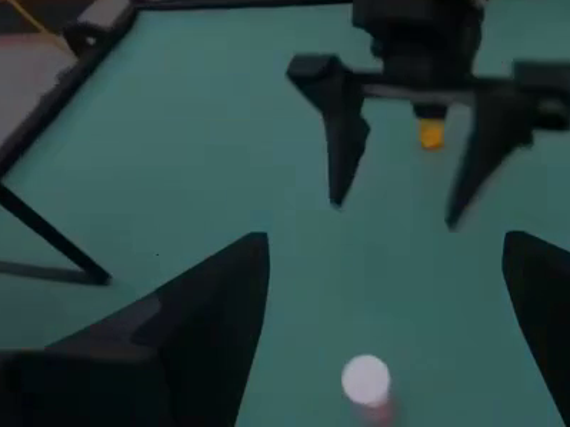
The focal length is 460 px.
### What's the spacing between the jaw tips and the white cap near 365,374 in centimeters? Digits only.
17.6

